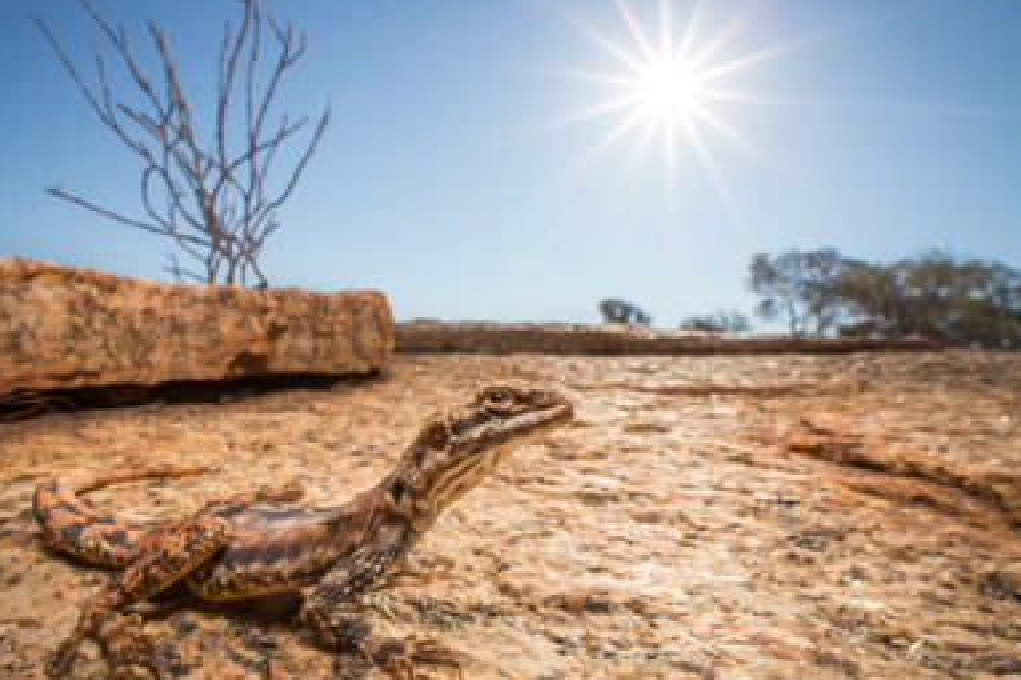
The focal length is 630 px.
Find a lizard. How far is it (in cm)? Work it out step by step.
Pixel: (283, 542)
Edge pixels: (54, 654), (571, 420)
Apparent size = √((571 − 54)² + (654 − 420)²) = 567 px
Real size ≈ 10.0 cm
Depth = focal length × real size / apparent size = 630 × 10.0 / 567 = 11.1 cm
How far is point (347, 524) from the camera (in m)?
0.113
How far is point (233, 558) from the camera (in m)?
0.105
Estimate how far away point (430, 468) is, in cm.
11.0
